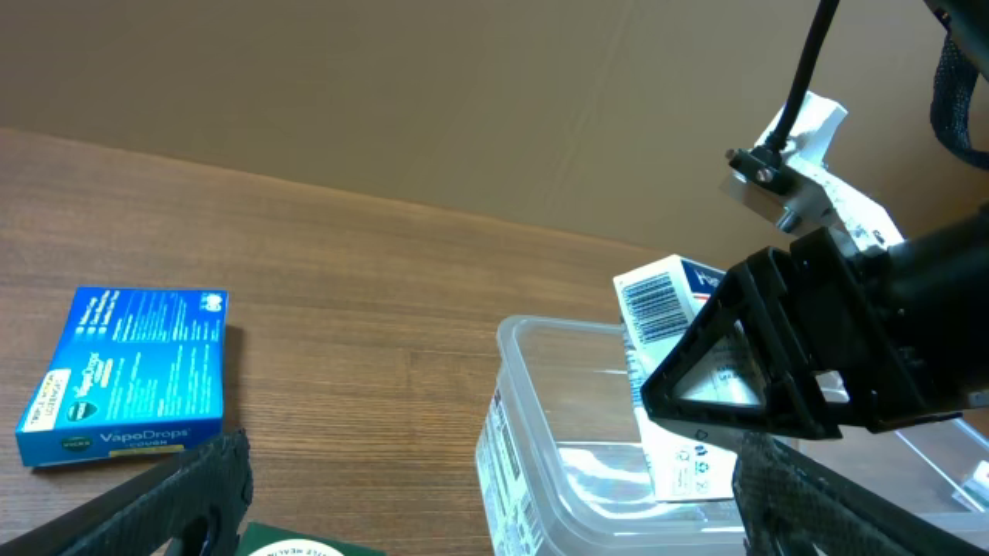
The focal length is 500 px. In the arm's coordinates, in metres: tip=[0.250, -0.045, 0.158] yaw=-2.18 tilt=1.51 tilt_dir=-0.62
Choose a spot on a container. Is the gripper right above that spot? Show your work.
Container: at (572, 504)
Where the gripper would land: below the picture
Offset right in the picture ≈ 0.053 m
Offset up in the picture ≈ 0.053 m
Picture right, in the arm's axes = (cos(yaw), sin(yaw)) = (cos(-2.18), sin(-2.18)) = (-0.572, -0.820)
Picture up, in the arm's axes = (-sin(yaw), cos(yaw)) = (0.820, -0.572)
Move = offset right · picture right + offset up · picture up = 0.053 · (-0.572, -0.820) + 0.053 · (0.820, -0.572) = (0.013, -0.074) m
Target = tip + move = (0.250, -0.045) + (0.013, -0.074) = (0.263, -0.119) m
Distance to move = √(0.013² + (-0.074)²) = 0.075 m
Lined up (within 0.02 m)? 0.075 ≥ 0.02, so no
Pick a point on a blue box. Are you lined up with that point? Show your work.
Blue box: at (129, 394)
Where the gripper would land: below the picture
Offset right in the picture ≈ -0.147 m
Offset up in the picture ≈ 0.120 m
Picture right, in the arm's axes = (cos(yaw), sin(yaw)) = (cos(-2.18), sin(-2.18)) = (-0.572, -0.820)
Picture up, in the arm's axes = (-sin(yaw), cos(yaw)) = (0.820, -0.572)
Move = offset right · picture right + offset up · picture up = -0.147 · (-0.572, -0.820) + 0.120 · (0.820, -0.572) = (0.182, 0.052) m
Target = tip + move = (0.250, -0.045) + (0.182, 0.052) = (0.432, 0.007) m
Distance to move = √(0.182² + 0.052²) = 0.189 m
Lined up (within 0.02 m)? 0.189 ≥ 0.02, so no
